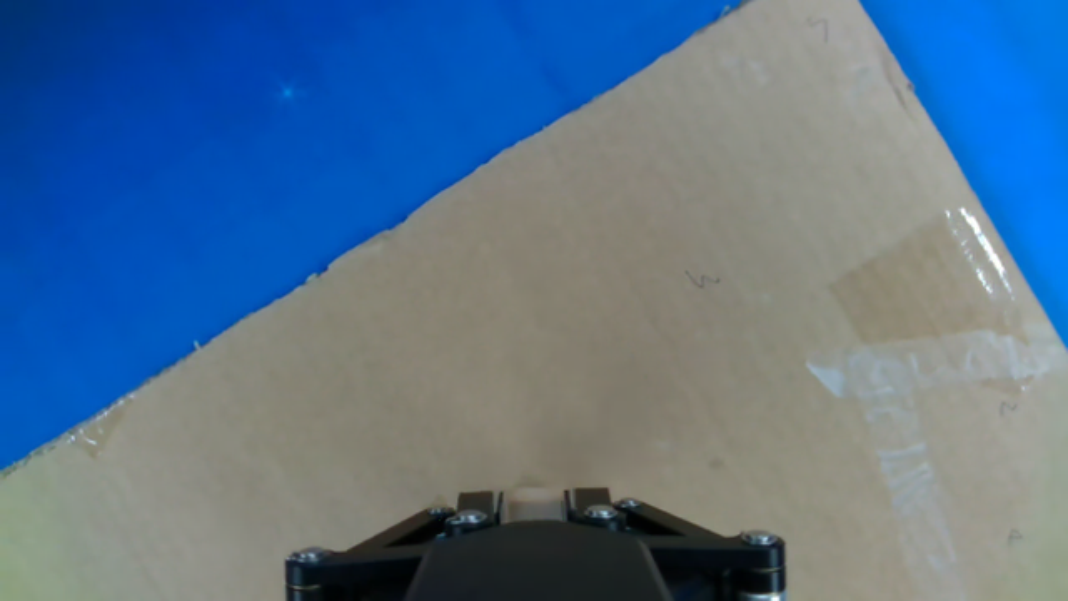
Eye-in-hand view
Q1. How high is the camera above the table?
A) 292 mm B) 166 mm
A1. A) 292 mm

